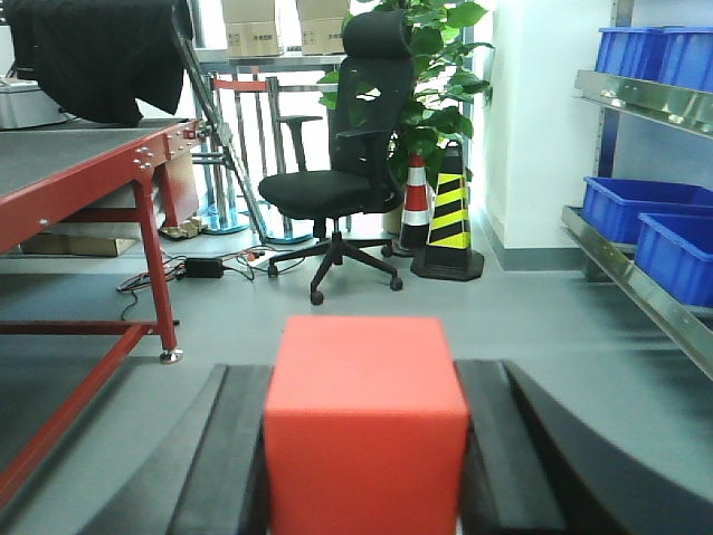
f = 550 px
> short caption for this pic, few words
Robot gripper in a workshop
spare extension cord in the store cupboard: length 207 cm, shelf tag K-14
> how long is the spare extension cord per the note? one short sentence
The spare extension cord is 207 cm long.
> What's the extra depth of pixel <198, 254> beyond pixel <306, 193>? Round it.
The distance from the camera to pixel <198, 254> exceeds that to pixel <306, 193> by 0.6 meters.
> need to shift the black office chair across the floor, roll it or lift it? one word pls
Roll
> What depth does the camera see pixel <277, 188> at? Round it.
From the viewpoint of this photo, pixel <277, 188> is 2.3 meters away.
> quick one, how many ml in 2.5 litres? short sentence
There are 2500 ml in 2.5 litres.
> Please tell me the depth of pixel <498, 99> as seen from the camera. Round it.
Along the camera's viewing axis, pixel <498, 99> is 2.5 meters out.
> Need depth of pixel <482, 103> from the camera. Round it.
Along the camera's viewing axis, pixel <482, 103> is 2.9 meters out.
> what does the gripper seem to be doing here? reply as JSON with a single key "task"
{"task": "holding a red block"}
